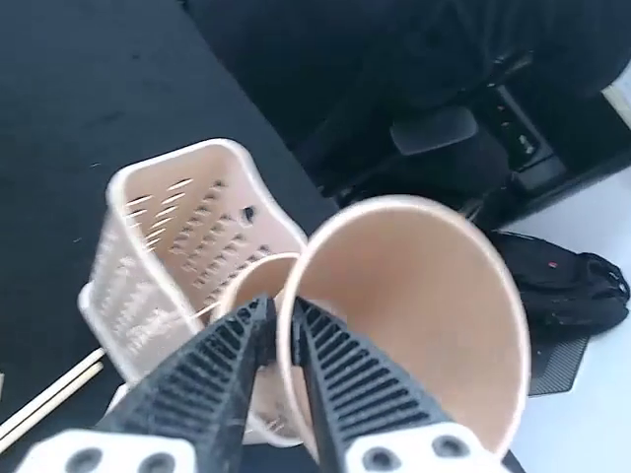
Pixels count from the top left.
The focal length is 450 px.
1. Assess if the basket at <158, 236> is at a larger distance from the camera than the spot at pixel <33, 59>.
Nope
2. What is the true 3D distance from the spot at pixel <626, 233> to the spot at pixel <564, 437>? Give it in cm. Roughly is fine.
57
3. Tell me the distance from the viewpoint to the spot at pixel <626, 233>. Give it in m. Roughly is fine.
1.17
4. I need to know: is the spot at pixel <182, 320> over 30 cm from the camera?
Nope
